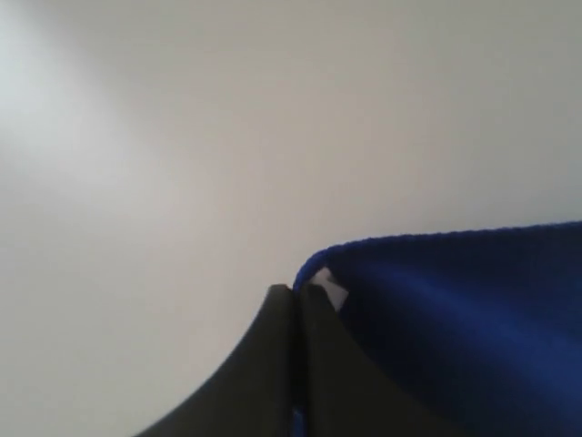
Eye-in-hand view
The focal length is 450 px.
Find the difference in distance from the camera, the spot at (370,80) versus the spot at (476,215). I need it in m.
0.037 m farther.
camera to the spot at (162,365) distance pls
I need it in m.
I'd say 0.181 m.
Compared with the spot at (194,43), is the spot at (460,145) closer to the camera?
yes
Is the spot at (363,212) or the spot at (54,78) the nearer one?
The spot at (363,212), by the look of it.
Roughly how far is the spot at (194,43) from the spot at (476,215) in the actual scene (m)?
It's about 0.173 m.
